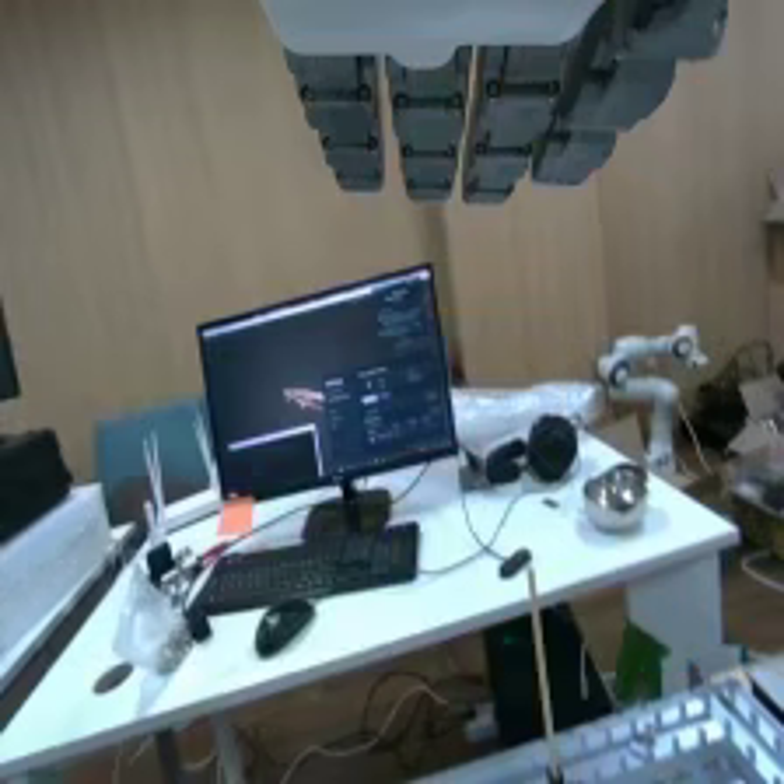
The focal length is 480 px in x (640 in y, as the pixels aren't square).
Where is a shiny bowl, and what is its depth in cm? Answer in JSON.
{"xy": [617, 498], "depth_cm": 86.1}
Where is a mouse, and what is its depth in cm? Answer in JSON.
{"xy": [281, 624], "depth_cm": 78.3}
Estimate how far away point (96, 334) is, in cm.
274.2
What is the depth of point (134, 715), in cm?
71.3
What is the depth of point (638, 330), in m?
3.042
